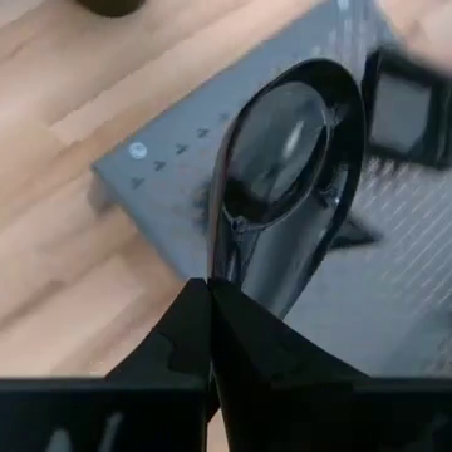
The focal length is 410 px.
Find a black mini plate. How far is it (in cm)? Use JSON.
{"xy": [412, 93], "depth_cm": 24.4}
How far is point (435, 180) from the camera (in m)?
0.265
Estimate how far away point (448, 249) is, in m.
0.262
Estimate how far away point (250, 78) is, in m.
0.237
